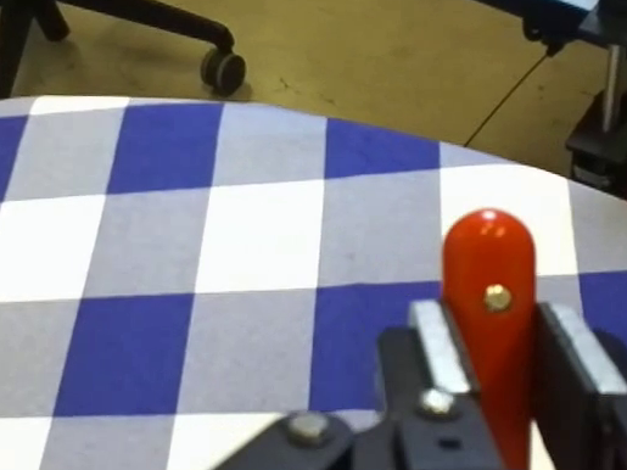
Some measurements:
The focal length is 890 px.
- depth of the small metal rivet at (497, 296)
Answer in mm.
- The depth is 164 millimeters.
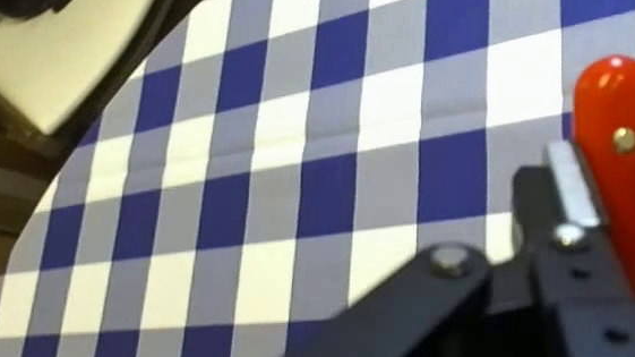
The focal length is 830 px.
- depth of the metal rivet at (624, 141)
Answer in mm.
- The depth is 156 millimeters.
